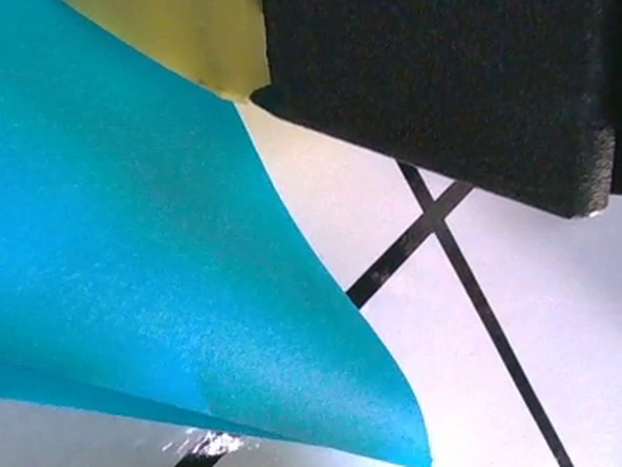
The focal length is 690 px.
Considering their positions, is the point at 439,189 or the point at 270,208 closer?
the point at 270,208

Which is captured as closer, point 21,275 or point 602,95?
point 602,95

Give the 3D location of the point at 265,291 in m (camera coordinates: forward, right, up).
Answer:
(0.099, -0.006, -0.008)

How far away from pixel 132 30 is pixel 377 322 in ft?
0.20

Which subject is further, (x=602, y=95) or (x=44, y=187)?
(x=44, y=187)

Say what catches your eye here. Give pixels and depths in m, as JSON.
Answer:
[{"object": "sheet", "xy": [52, 194], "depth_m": 0.085}]

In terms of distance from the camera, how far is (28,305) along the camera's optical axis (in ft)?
0.27

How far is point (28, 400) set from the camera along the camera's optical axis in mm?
80

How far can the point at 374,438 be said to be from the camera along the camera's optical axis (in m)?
0.11

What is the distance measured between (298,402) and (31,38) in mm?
58

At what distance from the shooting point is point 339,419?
0.10 meters

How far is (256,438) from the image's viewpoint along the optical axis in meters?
0.10

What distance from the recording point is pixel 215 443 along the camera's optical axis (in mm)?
93

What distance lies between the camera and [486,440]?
127mm

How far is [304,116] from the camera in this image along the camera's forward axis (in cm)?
6.7

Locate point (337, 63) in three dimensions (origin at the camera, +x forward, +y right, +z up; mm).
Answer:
(63, 3, 15)

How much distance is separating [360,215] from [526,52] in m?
0.06
